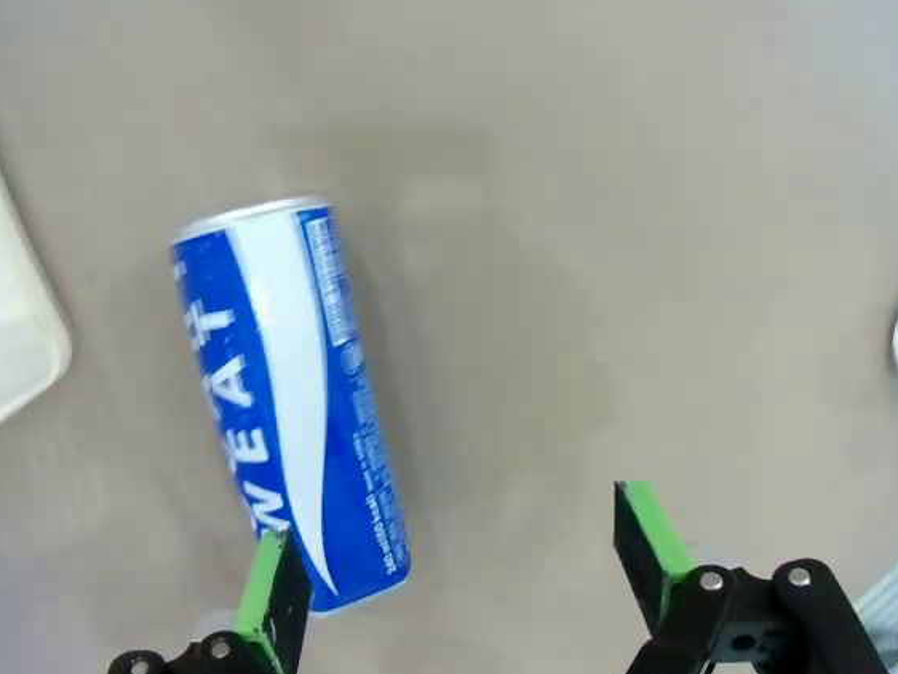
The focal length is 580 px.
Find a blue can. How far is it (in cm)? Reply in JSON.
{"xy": [261, 278], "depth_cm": 15.5}
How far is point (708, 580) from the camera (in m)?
0.091
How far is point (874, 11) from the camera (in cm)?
21.3
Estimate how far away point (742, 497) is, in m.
0.250
